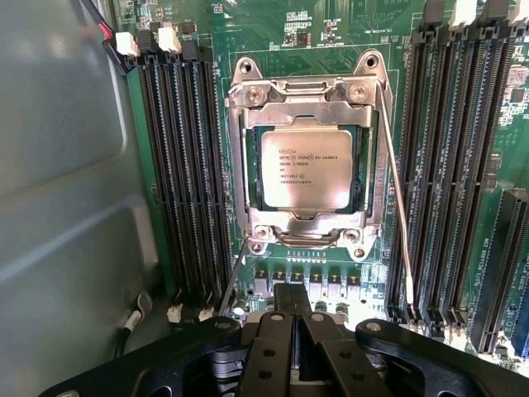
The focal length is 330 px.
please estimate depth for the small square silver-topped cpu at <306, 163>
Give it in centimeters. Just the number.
16
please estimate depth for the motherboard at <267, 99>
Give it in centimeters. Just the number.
15
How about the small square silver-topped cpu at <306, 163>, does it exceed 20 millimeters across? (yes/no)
yes
